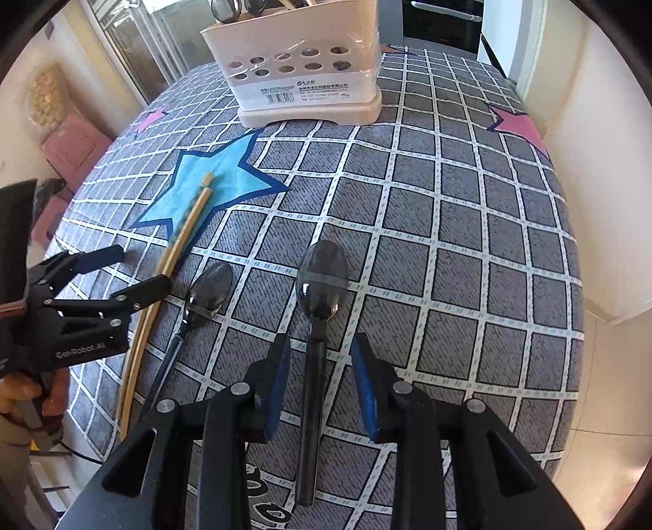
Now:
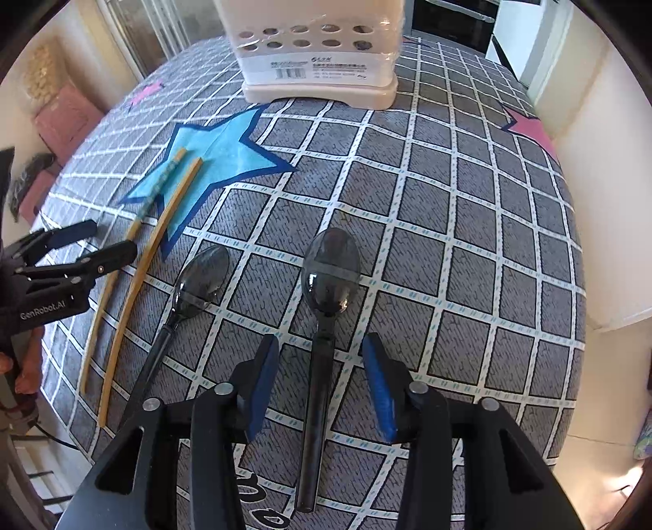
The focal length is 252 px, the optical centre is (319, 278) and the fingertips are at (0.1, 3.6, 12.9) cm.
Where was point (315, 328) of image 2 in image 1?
[309, 331]
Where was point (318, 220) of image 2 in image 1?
[310, 234]
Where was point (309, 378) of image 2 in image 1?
[304, 377]
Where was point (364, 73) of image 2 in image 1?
[347, 91]
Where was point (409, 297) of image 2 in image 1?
[395, 299]
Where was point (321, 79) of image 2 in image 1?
[308, 101]
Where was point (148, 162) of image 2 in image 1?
[156, 188]
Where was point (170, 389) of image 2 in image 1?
[181, 391]
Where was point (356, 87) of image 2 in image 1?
[341, 105]
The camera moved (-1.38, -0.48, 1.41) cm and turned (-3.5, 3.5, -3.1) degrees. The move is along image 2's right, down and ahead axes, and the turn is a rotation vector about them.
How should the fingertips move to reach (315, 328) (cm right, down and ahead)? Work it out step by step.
Same point in image 1: (309, 331)
Lens distortion: small
Corrected for the turn = (309, 331) rotated by (3.5, -3.5, 3.1) degrees = (291, 314)
Shift in x = 291 − 315 = -24 px
Pixels from centre = 291 − 319 = -28 px
Depth = (focal length × move right − pixels from centre × move ahead) / shift = (252 × (-1.38) − (-28) × 1.41) / (-24) = (-347.76 − (-39.48)) / (-24) = -308.28 / (-24) = 12.8 cm
Right of the camera = (x − centre x) × depth / focal length = (315 − 319) × 12.8 / 252 = -0.2 cm
Down from the camera = (y − centre y) × depth / focal length = (328 − 278) × 12.8 / 252 = 2.5 cm
From the fingertips = (right, down, depth) − fingertips = (-0.2, 2.5, 12.8) − (0.1, 3.6, 12.9) = (-0.3, -1.1, -0.1) cm
Would the fingertips close on that exact spot? maybe
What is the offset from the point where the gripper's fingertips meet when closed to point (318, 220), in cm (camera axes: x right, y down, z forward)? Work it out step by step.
Same point in image 1: (310, 234)
Lens distortion: small
Corrected for the turn = (310, 234) rotated by (3.5, -3.5, 3.1) degrees = (297, 217)
Shift in x = 297 − 318 = -21 px
Pixels from centre = 297 − 319 = -22 px
Depth = (focal length × move right − pixels from centre × move ahead) / shift = (252 × (-1.38) − (-22) × 1.41) / (-21) = (-347.76 − (-31.02)) / (-21) = -316.74 / (-21) = 15.1 cm
Right of the camera = (x − centre x) × depth / focal length = (318 − 319) × 15.1 / 252 = -0.1 cm
Down from the camera = (y − centre y) × depth / focal length = (220 − 278) × 15.1 / 252 = -3.5 cm
From the fingertips = (right, down, depth) − fingertips = (-0.1, -3.5, 15.1) − (0.1, 3.6, 12.9) = (-0.2, -7.1, 2.2) cm
Would the fingertips close on that exact spot? no
